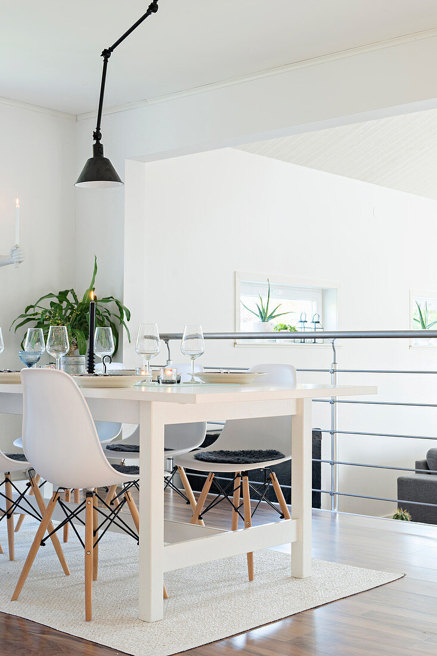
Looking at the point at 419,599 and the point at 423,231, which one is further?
the point at 423,231

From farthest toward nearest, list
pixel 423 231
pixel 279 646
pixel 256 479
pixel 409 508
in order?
pixel 423 231, pixel 409 508, pixel 256 479, pixel 279 646

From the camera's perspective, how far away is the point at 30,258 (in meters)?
4.95

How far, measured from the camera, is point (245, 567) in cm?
292

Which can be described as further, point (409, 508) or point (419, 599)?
point (409, 508)

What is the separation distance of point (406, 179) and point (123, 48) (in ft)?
15.1

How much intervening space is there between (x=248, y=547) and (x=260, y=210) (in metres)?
4.04

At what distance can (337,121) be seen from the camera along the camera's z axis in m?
4.06

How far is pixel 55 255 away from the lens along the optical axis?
5113 mm

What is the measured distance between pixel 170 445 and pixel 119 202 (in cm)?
214

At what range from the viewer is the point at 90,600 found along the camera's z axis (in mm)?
2254

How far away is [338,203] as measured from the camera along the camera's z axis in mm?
7016

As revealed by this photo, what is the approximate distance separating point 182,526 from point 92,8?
2513 millimetres

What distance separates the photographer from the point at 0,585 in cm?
263

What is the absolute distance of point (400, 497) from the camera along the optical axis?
609cm

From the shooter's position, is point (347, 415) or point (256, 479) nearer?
point (256, 479)

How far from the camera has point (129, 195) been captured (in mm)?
4902

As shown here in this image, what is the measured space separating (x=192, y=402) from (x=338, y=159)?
5.32 meters

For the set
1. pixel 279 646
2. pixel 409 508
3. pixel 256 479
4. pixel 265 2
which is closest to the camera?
pixel 279 646

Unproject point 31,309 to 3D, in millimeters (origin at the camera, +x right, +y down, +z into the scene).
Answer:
(-1273, -128, 4922)

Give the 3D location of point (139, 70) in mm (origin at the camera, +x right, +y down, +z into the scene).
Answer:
(-472, -1531, 4293)

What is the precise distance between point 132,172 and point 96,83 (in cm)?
65

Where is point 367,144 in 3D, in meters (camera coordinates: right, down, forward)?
(1.40, -1.72, 6.77)
